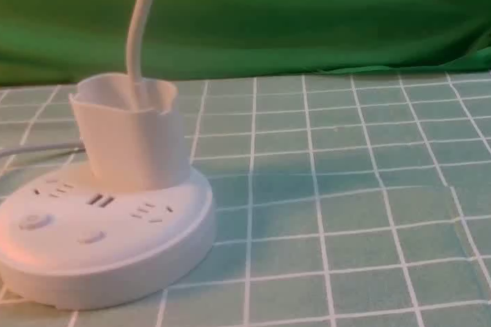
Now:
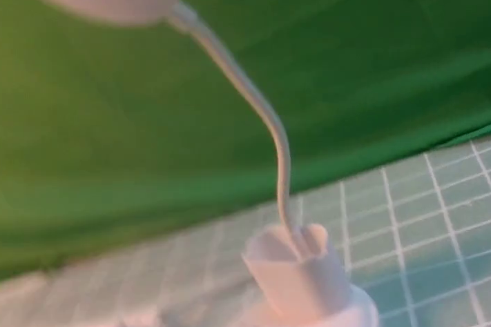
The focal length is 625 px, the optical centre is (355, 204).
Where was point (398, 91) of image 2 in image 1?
[291, 2]
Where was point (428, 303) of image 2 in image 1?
[270, 205]
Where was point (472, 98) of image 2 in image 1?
[363, 34]
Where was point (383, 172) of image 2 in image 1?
[254, 82]
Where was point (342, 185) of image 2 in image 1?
[206, 84]
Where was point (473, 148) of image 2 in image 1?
[352, 83]
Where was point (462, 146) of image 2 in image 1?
[341, 78]
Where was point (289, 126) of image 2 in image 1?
[164, 4]
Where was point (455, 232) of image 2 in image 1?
[314, 150]
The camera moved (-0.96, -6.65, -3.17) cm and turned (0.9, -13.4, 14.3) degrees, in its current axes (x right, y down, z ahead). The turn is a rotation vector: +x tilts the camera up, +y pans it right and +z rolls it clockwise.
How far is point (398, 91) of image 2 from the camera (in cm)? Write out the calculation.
In image 1: (291, 2)
Lens distortion: small
Without the rotation = (291, 2) rotated by (-0.9, 13.4, -14.3) degrees = (390, 18)
Shift in y = 18 - 91 = -73 px
Pixels from centre = 18 - 204 = -186 px
Depth = (focal length * move down - pixels from centre * move ahead) / shift = (625 * (-6.65) - (-186) * (-3.17)) / (-73) = (-4156.25 - 589.62) / (-73) = -4745.87 / (-73) = 65.0 cm
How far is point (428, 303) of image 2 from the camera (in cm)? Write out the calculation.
In image 1: (270, 205)
Lens distortion: small
Without the rotation = (270, 205) rotated by (-0.9, 13.4, -14.3) degrees = (419, 217)
Shift in y = 217 - 303 = -86 px
Pixels from centre = 217 - 204 = 13 px
Depth = (focal length * move down - pixels from centre * move ahead) / shift = (625 * (-6.65) - 13 * (-3.17)) / (-86) = (-4156.25 - (-41.21)) / (-86) = -4115.04 / (-86) = 47.8 cm
